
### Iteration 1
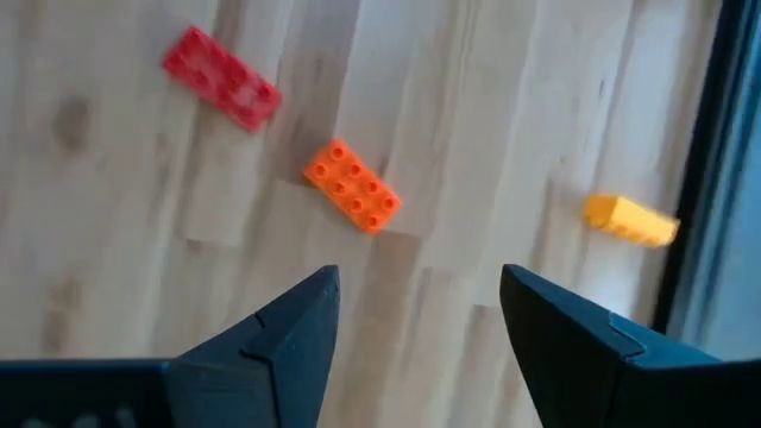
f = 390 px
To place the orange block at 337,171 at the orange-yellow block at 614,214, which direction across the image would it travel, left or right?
Right.
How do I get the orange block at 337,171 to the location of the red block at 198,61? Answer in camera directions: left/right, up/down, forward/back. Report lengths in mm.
Left 79mm, up 63mm and back 24mm.
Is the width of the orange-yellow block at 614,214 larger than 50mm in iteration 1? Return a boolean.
False

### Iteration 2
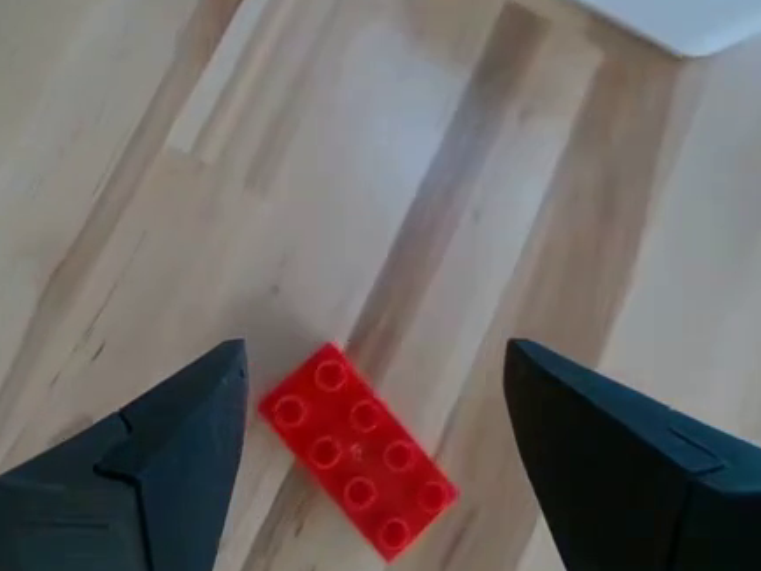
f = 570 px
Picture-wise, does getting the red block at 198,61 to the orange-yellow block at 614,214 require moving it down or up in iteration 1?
Down.
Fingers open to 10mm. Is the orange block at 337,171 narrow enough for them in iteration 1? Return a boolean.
False
